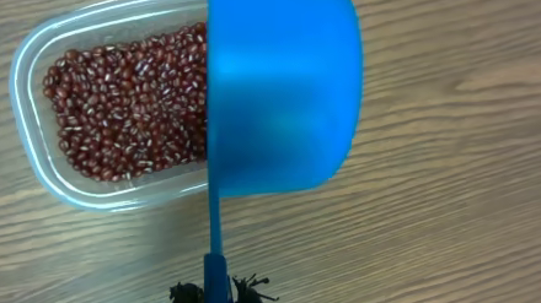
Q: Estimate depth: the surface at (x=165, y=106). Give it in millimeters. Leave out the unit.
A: 272
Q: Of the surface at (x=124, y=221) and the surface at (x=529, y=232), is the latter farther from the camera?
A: yes
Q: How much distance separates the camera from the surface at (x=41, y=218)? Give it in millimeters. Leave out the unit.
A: 278
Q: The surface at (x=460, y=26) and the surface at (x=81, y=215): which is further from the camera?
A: surface at (x=460, y=26)
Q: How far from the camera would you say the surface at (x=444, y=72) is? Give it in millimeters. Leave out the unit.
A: 361
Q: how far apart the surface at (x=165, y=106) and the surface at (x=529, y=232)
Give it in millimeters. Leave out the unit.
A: 354
